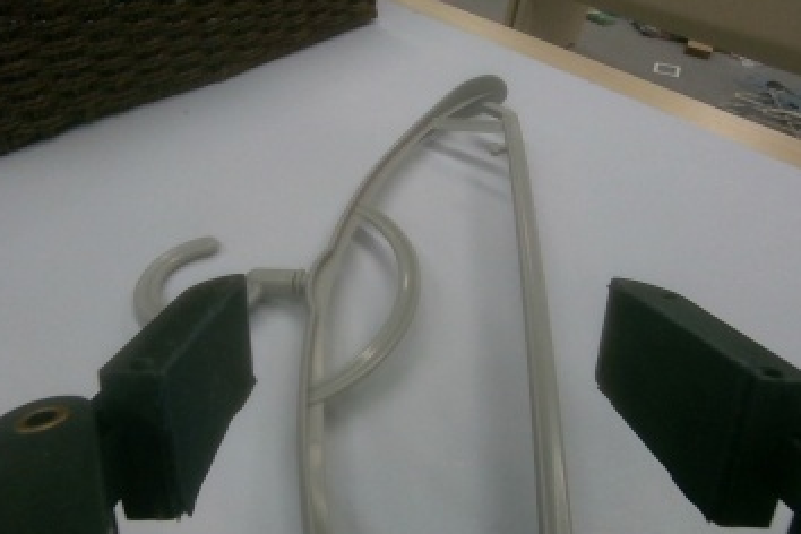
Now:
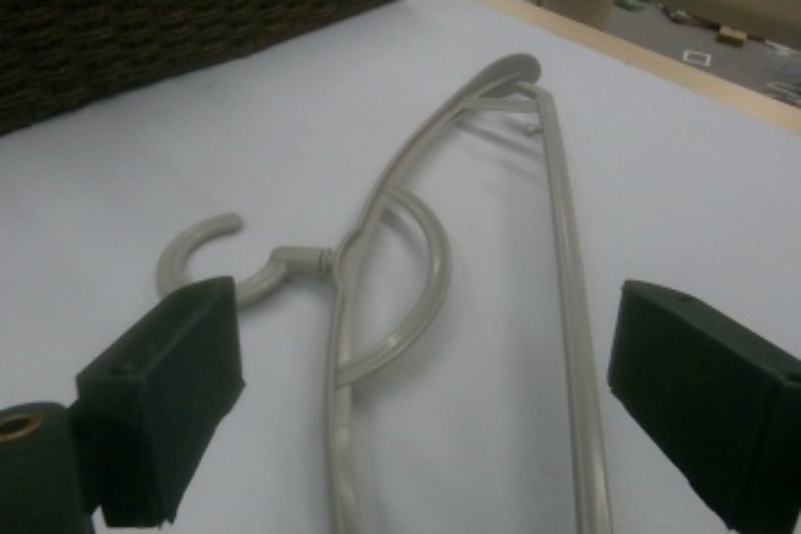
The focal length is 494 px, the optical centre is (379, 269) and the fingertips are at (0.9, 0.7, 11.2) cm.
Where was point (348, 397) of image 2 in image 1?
[321, 414]
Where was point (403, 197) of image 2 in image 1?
[374, 217]
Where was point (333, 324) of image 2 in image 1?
[307, 343]
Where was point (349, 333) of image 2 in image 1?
[322, 351]
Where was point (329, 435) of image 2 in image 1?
[302, 452]
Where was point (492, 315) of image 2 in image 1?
[460, 329]
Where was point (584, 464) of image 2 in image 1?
[545, 471]
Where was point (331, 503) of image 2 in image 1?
[305, 515]
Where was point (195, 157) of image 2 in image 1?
[172, 182]
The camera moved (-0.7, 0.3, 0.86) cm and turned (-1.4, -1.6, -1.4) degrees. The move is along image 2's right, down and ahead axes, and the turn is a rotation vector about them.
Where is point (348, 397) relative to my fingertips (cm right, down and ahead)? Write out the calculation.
Match in image 1: (321, 414)
Lens distortion: small
Without the rotation = (321, 414) rotated by (1.4, 1.6, 1.4) degrees = (332, 399)
Disparity in x = 332 - 348 = -16 px
Pixels from centre = 332 - 379 = -47 px
Depth = (focal length * move right - pixels from centre * move ahead) / disparity = (494 * (-0.7) - (-47) * 0.86) / (-16) = (-345.8 - (-40.42)) / (-16) = -305.38 / (-16) = 19.1 cm
Right of the camera = (x - centre x) * depth / focal length = (348 - 379) * 19.1 / 494 = -1.2 cm
Down from the camera = (y - centre y) * depth / focal length = (397 - 269) * 19.1 / 494 = 4.9 cm
From the fingertips = (right, down, depth) - fingertips = (-1.2, 4.9, 19.1) - (0.9, 0.7, 11.2) = (-2.1, 4.2, 7.9) cm
Is that point where the fingertips would close? no
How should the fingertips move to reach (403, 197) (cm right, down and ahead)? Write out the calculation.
Match in image 1: (374, 217)
Lens distortion: small
Without the rotation = (374, 217) rotated by (1.4, 1.6, 1.4) degrees = (389, 205)
Disparity in x = 389 - 403 = -14 px
Pixels from centre = 389 - 379 = 10 px
Depth = (focal length * move right - pixels from centre * move ahead) / disparity = (494 * (-0.7) - 10 * 0.86) / (-14) = (-345.8 - 8.6) / (-14) = -354.4 / (-14) = 25.3 cm
Right of the camera = (x - centre x) * depth / focal length = (403 - 379) * 25.3 / 494 = 1.2 cm
Down from the camera = (y - centre y) * depth / focal length = (197 - 269) * 25.3 / 494 = -3.7 cm
From the fingertips = (right, down, depth) - fingertips = (1.2, -3.7, 25.3) - (0.9, 0.7, 11.2) = (0.3, -4.4, 14.1) cm
Is that point where the fingertips would close? no
